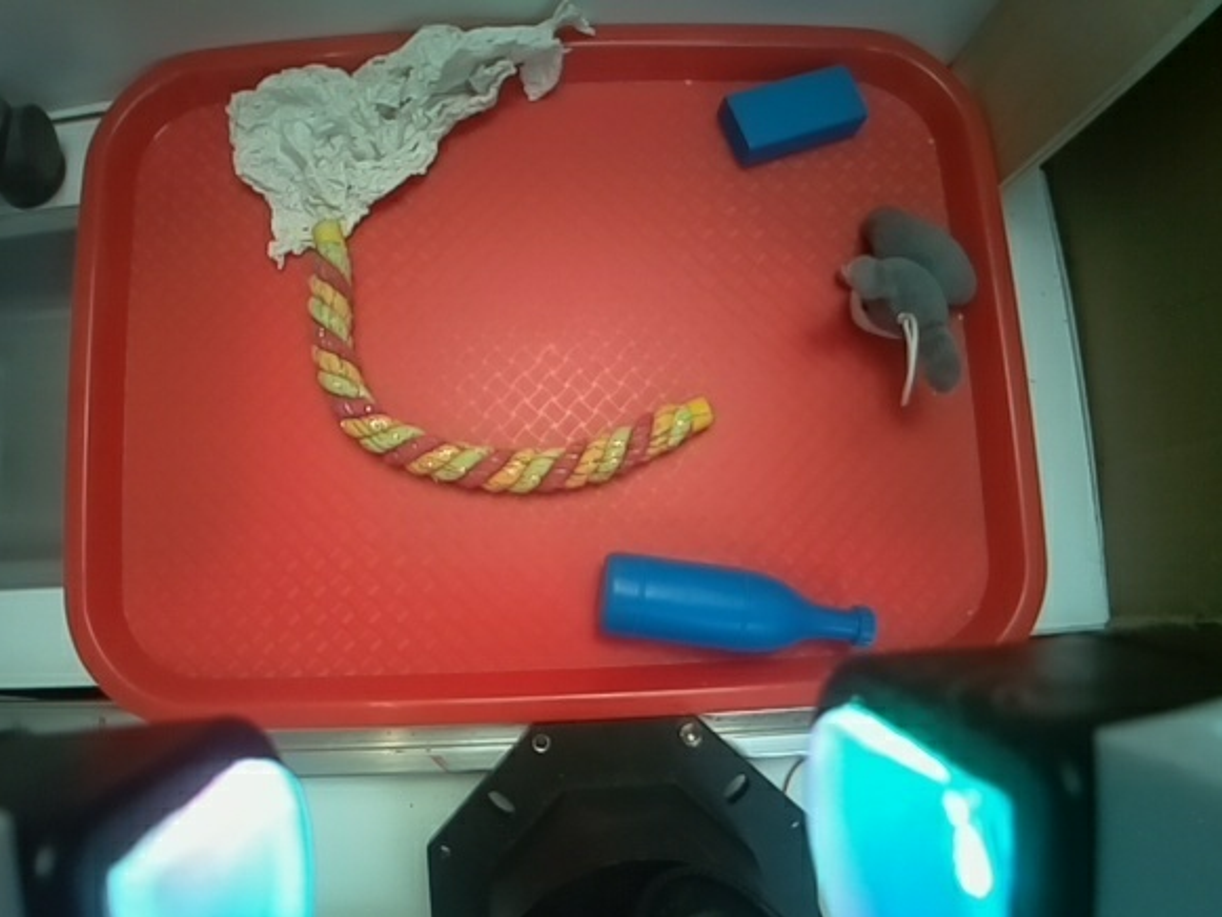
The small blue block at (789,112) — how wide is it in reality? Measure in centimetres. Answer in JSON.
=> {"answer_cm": 3.4}
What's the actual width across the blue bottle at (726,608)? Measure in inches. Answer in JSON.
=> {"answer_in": 1.2}
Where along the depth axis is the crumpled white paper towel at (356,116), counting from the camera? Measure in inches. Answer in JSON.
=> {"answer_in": 11.9}
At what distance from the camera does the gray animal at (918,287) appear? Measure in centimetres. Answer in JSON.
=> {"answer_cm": 29.0}
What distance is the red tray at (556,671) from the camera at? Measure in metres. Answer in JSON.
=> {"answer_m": 0.289}
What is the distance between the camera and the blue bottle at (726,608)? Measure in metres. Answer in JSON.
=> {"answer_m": 0.270}
